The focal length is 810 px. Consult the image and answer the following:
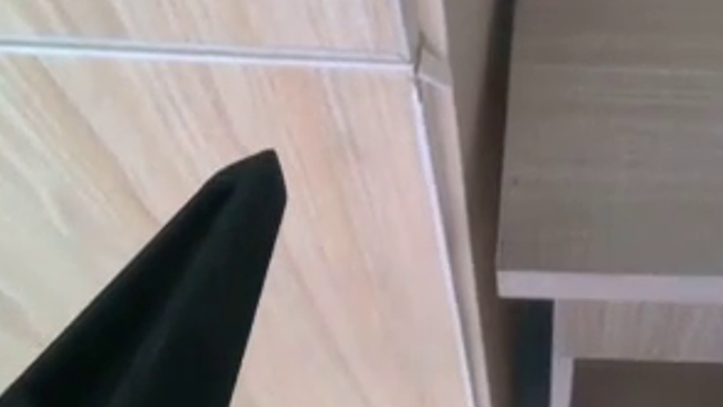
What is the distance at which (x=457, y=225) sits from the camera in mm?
427

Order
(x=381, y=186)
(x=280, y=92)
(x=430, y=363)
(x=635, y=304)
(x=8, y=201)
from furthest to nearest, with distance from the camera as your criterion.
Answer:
(x=430, y=363) > (x=8, y=201) > (x=635, y=304) > (x=381, y=186) > (x=280, y=92)

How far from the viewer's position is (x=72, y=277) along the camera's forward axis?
556 millimetres

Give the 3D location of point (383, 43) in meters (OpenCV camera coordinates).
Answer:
(0.009, -0.061, 0.316)

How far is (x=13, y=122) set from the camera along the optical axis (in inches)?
16.14

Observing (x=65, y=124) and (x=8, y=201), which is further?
(x=8, y=201)

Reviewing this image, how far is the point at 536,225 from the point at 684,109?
0.11m

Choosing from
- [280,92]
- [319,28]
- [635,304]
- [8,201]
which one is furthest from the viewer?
[8,201]

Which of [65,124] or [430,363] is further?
[430,363]

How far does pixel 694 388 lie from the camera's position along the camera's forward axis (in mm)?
918

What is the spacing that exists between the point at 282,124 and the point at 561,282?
15.1 centimetres

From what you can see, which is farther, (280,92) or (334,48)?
(280,92)

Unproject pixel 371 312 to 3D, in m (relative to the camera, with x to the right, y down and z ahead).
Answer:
(0.007, 0.069, 0.525)

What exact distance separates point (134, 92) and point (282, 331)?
0.25 meters

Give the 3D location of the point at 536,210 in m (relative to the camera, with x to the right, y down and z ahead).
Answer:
(0.088, 0.004, 0.406)

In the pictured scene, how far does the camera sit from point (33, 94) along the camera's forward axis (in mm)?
387

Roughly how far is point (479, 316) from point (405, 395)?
17.1 centimetres

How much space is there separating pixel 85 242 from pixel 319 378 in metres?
0.22

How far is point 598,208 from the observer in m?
0.40

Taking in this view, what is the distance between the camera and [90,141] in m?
0.41

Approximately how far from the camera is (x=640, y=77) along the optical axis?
0.44 meters

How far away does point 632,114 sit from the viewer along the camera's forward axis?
42.9cm

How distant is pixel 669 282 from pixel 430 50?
16.2 cm
